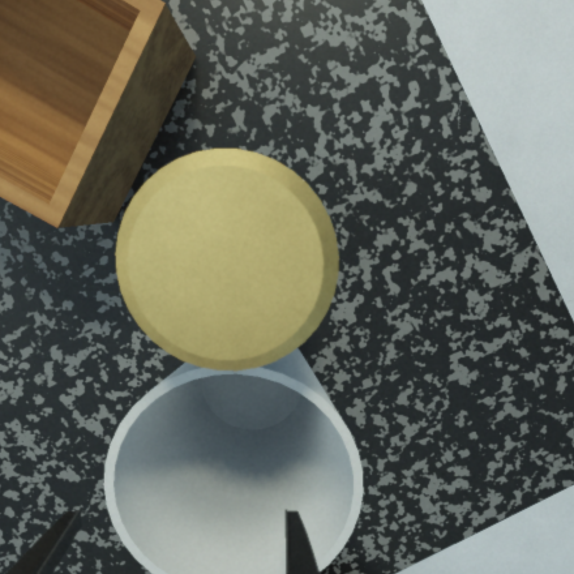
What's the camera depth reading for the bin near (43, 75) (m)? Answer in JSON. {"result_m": 0.237}
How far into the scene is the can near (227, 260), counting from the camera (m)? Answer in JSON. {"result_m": 0.119}
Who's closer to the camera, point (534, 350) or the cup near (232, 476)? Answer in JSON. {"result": "cup near (232, 476)"}
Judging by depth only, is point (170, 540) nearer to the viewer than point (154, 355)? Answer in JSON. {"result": true}
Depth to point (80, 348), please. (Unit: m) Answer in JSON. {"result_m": 0.260}
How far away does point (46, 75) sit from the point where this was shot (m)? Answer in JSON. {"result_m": 0.237}
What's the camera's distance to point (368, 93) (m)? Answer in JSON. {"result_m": 0.242}
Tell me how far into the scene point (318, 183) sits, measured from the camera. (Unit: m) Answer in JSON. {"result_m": 0.248}
